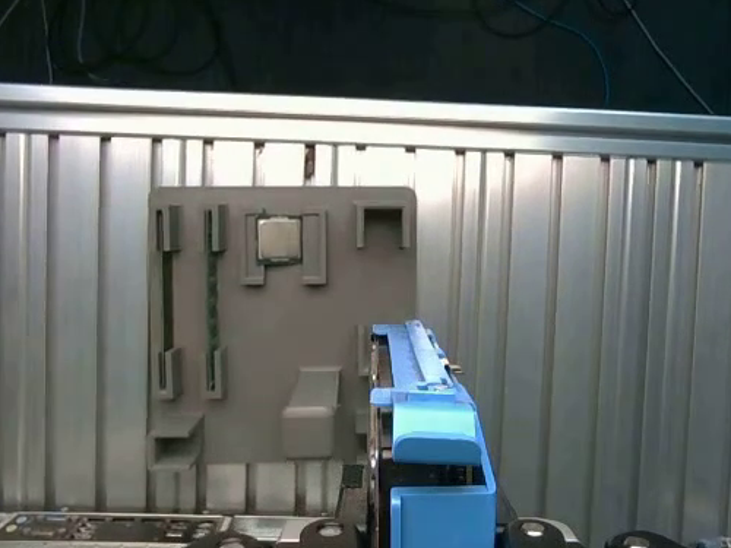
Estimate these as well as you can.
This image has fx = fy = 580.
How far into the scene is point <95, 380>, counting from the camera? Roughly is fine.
roughly 47 centimetres
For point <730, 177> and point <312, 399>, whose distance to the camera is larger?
point <730, 177>
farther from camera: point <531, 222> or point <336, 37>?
point <336, 37>
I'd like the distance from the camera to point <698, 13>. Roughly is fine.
roughly 125 centimetres
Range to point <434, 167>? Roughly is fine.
roughly 46 centimetres
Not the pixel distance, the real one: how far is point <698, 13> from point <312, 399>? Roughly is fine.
roughly 136 centimetres
